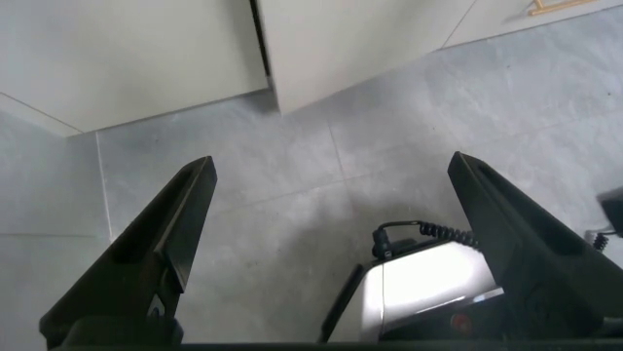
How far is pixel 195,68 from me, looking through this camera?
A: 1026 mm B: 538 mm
B
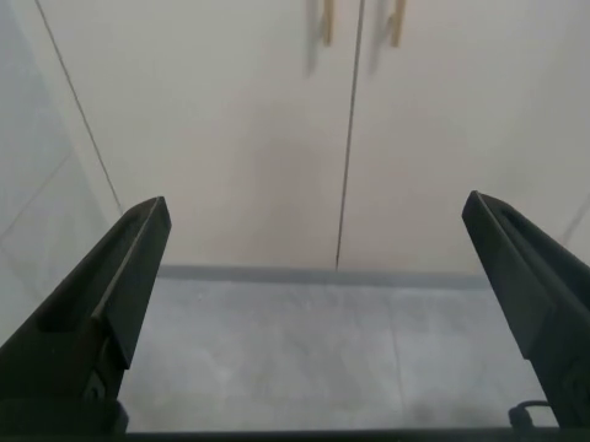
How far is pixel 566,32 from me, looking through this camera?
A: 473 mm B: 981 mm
A
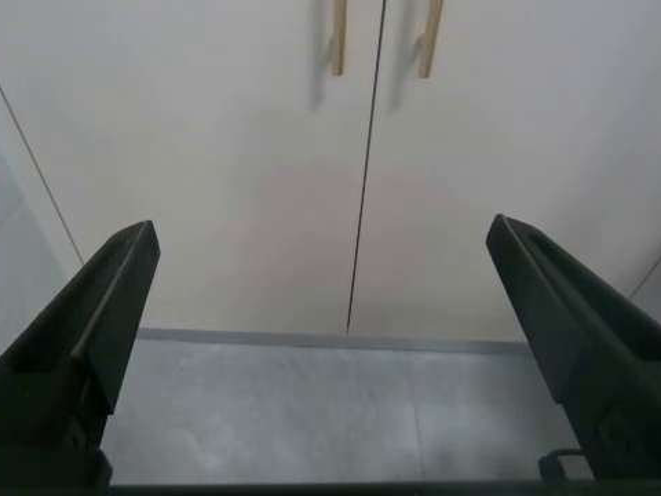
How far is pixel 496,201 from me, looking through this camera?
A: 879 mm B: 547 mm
B
